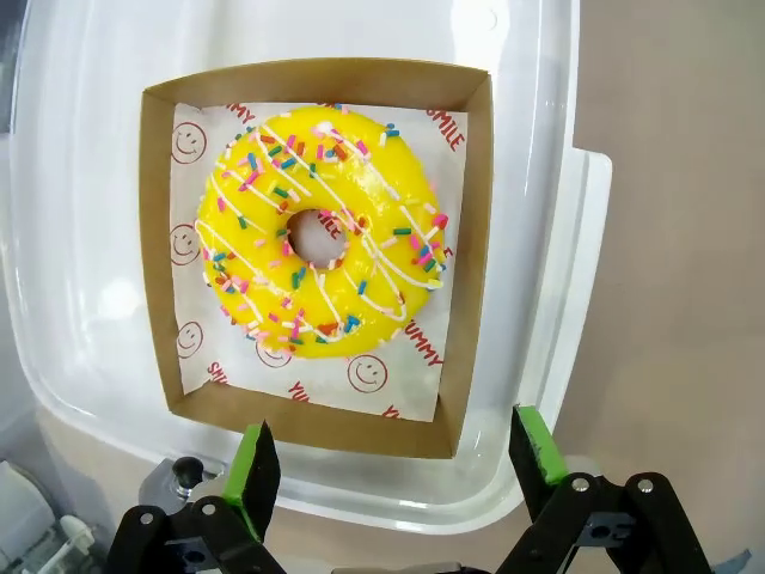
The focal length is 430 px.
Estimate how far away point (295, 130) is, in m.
0.133
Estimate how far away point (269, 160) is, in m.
0.135
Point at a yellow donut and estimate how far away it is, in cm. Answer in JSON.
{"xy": [330, 160], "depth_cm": 13.1}
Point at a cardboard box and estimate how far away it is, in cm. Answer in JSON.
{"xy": [349, 80], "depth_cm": 13.7}
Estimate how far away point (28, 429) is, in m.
0.267
